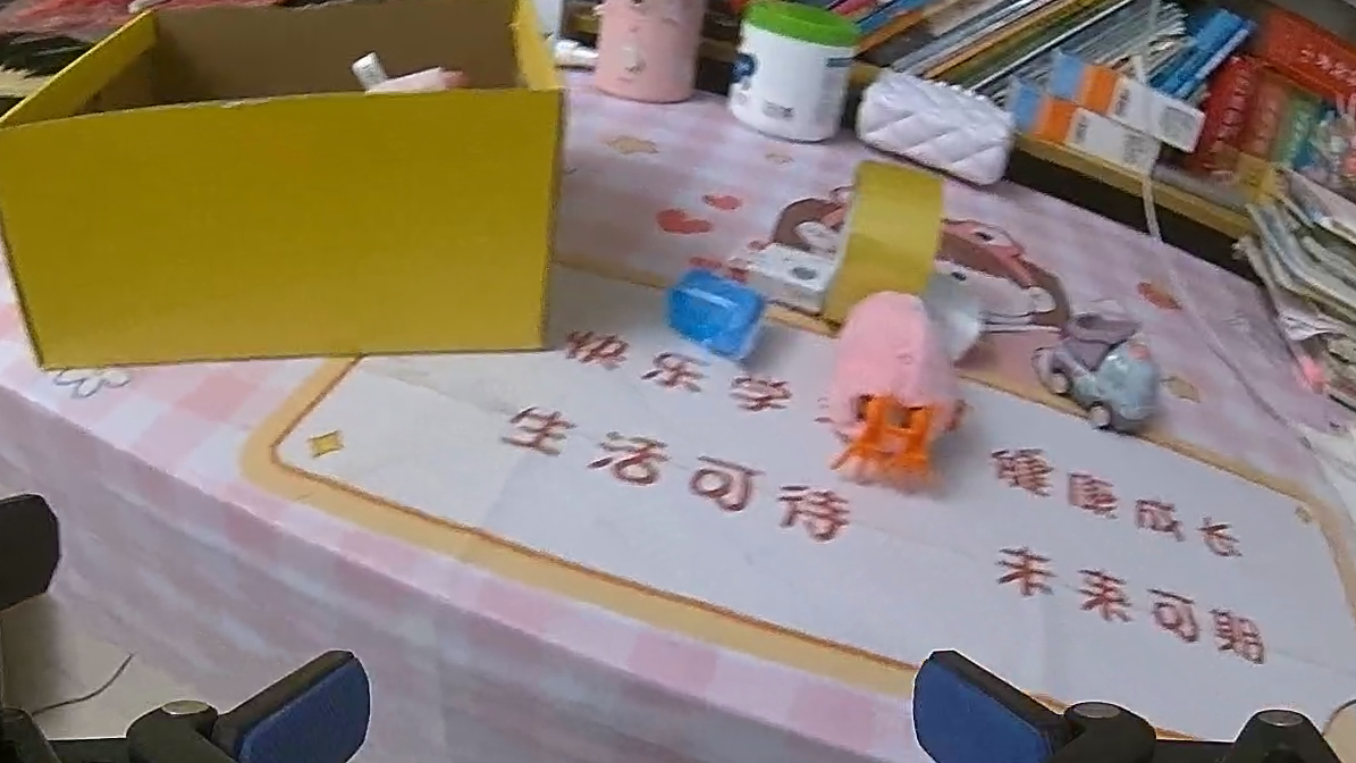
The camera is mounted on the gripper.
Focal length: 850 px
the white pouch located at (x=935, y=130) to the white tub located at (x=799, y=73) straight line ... 11.7 centimetres.
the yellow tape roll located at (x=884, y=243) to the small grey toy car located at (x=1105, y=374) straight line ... 13.6 centimetres.
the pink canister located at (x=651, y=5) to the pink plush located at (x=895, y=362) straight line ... 45.1 centimetres.
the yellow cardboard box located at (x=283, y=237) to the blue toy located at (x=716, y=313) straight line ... 19.2 centimetres.
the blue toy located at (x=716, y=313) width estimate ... 4.7 centimetres.
